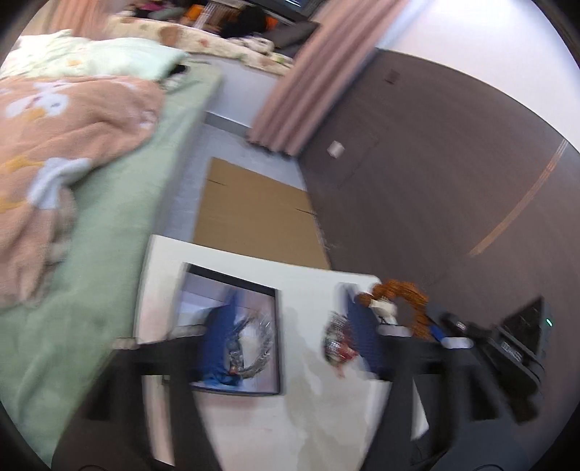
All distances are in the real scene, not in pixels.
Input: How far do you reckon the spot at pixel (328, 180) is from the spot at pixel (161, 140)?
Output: About 110.2 centimetres.
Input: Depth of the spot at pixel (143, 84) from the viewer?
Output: About 36.0 centimetres.
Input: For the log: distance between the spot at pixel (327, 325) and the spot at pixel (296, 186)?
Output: About 130.5 centimetres.
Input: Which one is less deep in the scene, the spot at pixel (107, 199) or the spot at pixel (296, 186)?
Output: The spot at pixel (107, 199).
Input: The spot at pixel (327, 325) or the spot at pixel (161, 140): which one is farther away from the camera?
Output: The spot at pixel (161, 140).
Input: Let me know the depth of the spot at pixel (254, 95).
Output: About 141.0 centimetres.
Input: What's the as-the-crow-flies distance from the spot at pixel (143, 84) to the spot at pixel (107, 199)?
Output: About 33.9 centimetres.
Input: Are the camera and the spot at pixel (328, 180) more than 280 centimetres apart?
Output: No.
